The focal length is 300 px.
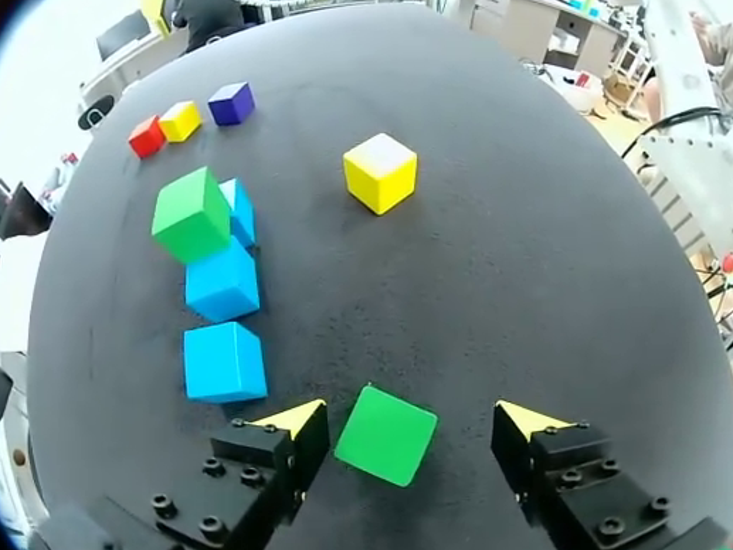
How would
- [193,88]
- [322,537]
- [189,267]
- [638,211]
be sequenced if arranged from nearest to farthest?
[322,537] < [189,267] < [638,211] < [193,88]

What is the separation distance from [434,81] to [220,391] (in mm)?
313

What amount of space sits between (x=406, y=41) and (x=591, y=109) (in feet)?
7.319

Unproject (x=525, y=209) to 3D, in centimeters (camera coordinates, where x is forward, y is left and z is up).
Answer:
(17.5, -10.4, 4.6)

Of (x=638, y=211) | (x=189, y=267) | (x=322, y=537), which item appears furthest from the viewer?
(x=638, y=211)

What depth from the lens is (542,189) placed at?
0.599 feet

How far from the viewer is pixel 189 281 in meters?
0.131

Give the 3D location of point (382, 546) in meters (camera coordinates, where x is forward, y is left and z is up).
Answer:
(0.097, -0.001, -0.127)

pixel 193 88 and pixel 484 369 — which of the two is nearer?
pixel 484 369

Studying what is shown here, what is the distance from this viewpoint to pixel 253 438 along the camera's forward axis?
0.229 feet

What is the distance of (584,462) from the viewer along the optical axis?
0.050 metres

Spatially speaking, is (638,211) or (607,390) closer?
(607,390)

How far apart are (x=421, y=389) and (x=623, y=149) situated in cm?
232.1

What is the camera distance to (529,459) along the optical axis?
0.204 feet

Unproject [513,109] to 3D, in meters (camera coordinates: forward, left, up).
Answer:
(0.230, -0.134, 0.163)

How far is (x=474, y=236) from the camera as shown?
6.57 inches

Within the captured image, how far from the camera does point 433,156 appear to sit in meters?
0.199

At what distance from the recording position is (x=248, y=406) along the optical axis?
13.3 centimetres

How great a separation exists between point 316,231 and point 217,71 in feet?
1.212

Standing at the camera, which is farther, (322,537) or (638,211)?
(638,211)

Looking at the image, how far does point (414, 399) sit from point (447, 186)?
13.3cm

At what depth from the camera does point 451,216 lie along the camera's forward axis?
0.174 m

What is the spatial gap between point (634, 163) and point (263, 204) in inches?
87.77
